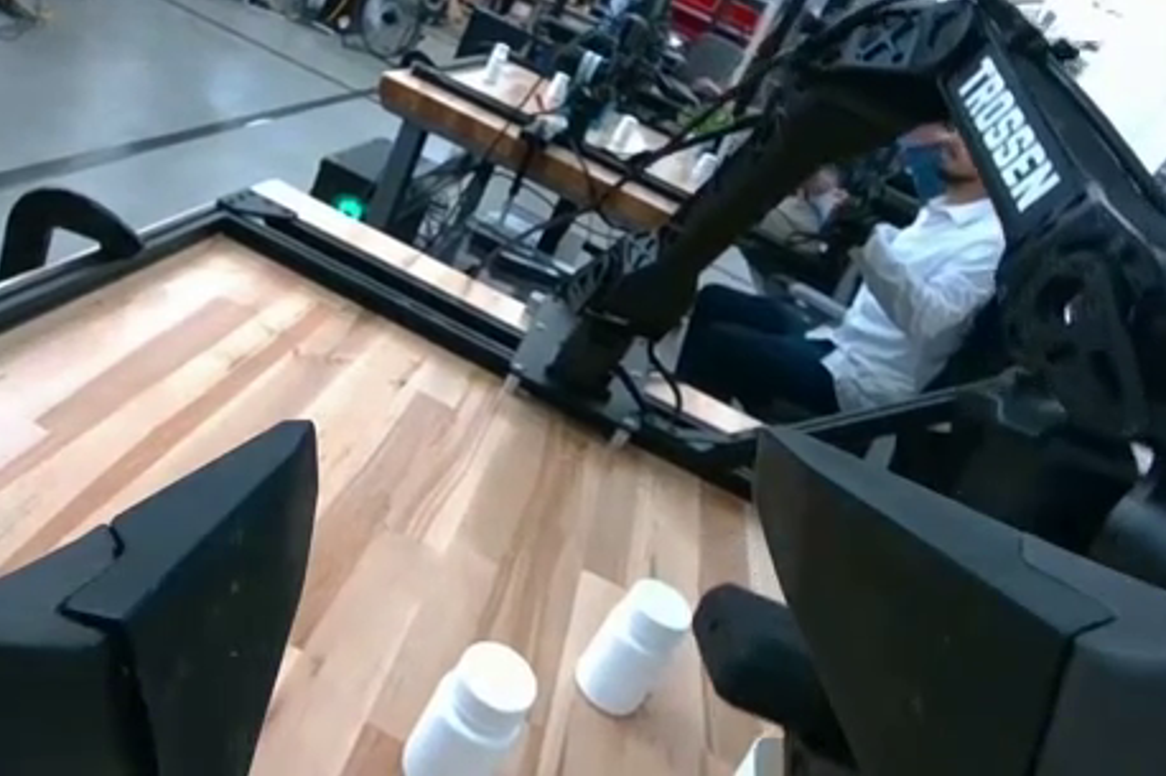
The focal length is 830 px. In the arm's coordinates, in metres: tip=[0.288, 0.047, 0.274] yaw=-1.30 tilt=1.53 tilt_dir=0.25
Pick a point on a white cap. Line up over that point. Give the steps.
White cap: at (495, 688)
Spot straight below the gripper: below the image
Offset right in the image ≈ 0.084 m
Offset up in the image ≈ 0.176 m
Image right, in the arm's axes = (cos(yaw), sin(yaw)) = (cos(-1.30), sin(-1.30)) = (0.267, -0.964)
Image up, in the arm's axes = (-sin(yaw), cos(yaw)) = (0.964, 0.267)
Move = offset right * image right + offset up * image up = 0.084 * (0.267, -0.964) + 0.176 * (0.964, 0.267) = (0.192, -0.034) m
Goal = tip + move = (0.288, 0.047) + (0.192, -0.034) = (0.480, 0.013) m
Length of the move = sqrt(0.192^2 + (-0.034)^2) = 0.195 m
Already lined up (within 0.02 m)? 0.195 >= 0.02, so no
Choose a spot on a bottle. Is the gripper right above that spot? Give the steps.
Bottle: at (630, 652)
Spot straight below the gripper: below the image
Offset right in the image ≈ 0.176 m
Offset up in the image ≈ 0.253 m
Image right, in the arm's axes = (cos(yaw), sin(yaw)) = (cos(-1.30), sin(-1.30)) = (0.267, -0.964)
Image up, in the arm's axes = (-sin(yaw), cos(yaw)) = (0.964, 0.267)
Move = offset right * image right + offset up * image up = 0.176 * (0.267, -0.964) + 0.253 * (0.964, 0.267) = (0.291, -0.102) m
Goal = tip + move = (0.288, 0.047) + (0.291, -0.102) = (0.579, -0.055) m
Length of the move = sqrt(0.291^2 + (-0.102)^2) = 0.308 m
Lined up (within 0.02 m)? 0.308 >= 0.02, so no
